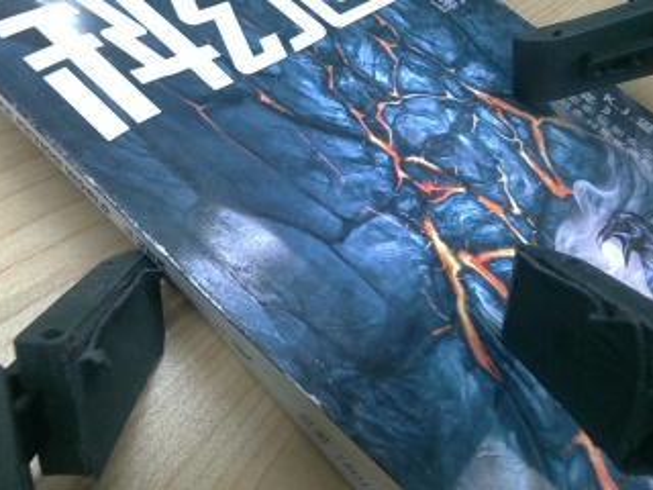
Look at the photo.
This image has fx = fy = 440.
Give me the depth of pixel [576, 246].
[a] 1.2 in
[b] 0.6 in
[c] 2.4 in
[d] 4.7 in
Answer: d
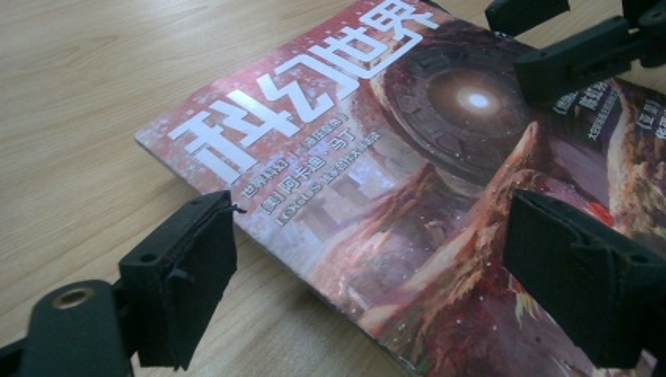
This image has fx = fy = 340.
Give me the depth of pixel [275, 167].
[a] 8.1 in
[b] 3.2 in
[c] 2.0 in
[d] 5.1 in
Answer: d
